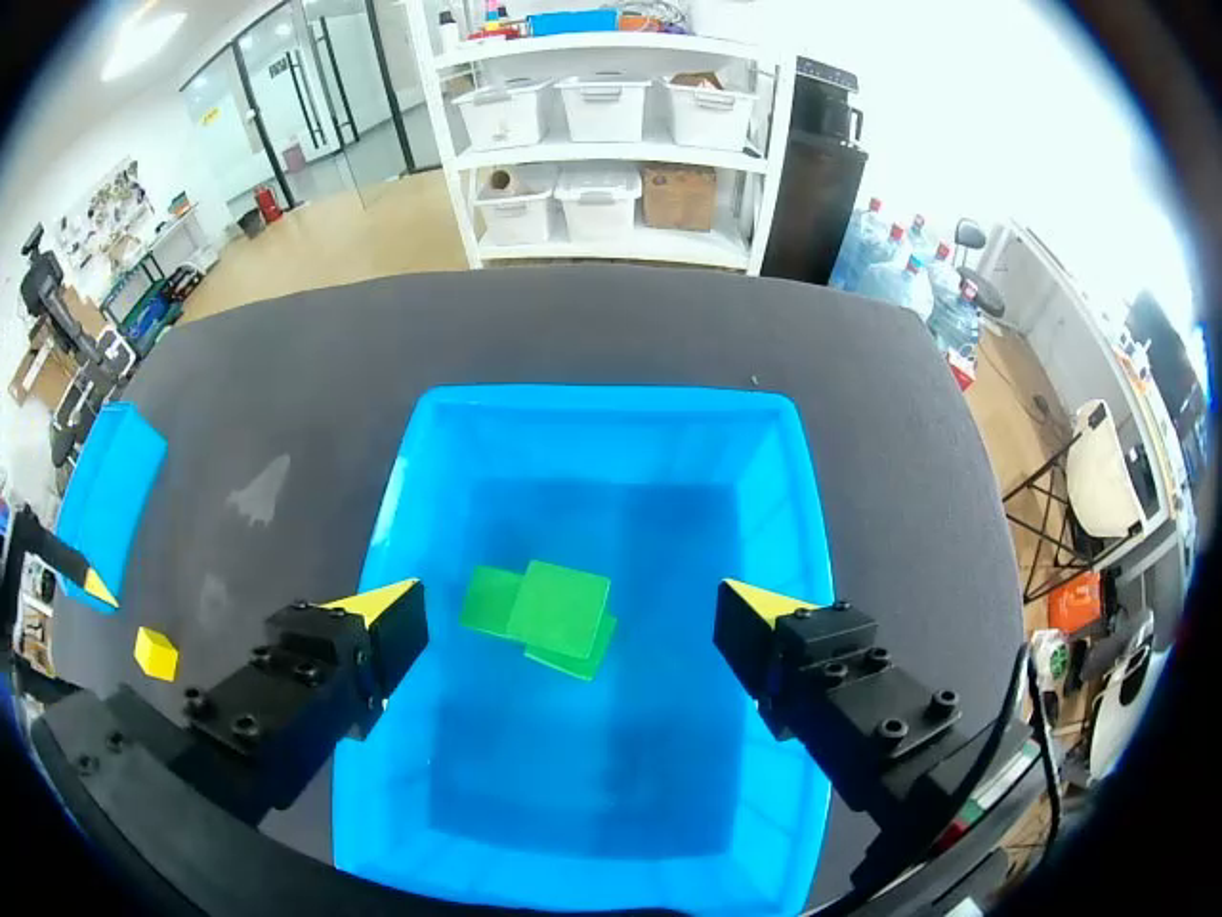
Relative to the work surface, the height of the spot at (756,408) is 2.8in.
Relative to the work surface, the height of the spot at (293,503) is 0.0in.
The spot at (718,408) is 2.8in above the work surface.
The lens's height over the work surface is 8.0in.
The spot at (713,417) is 2.6in above the work surface.
